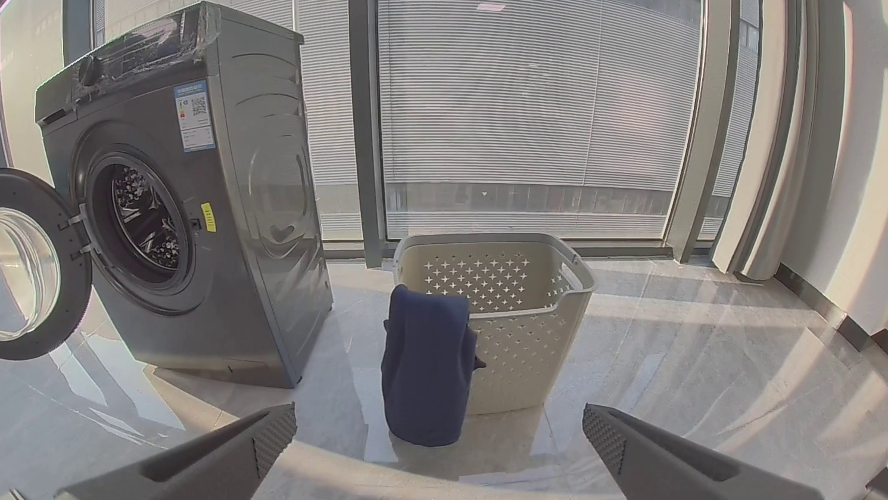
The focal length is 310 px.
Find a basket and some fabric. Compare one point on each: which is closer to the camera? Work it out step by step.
Basket: at (527, 286), depth ~ 77.4 cm
Fabric: at (428, 353), depth ~ 49.5 cm
Compare the depths: 49.5 < 77.4
Closer: fabric
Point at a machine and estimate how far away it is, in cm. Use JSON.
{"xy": [178, 203], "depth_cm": 47.7}
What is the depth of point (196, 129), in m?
0.407
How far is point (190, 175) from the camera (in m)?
0.444
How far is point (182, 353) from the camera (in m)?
0.663
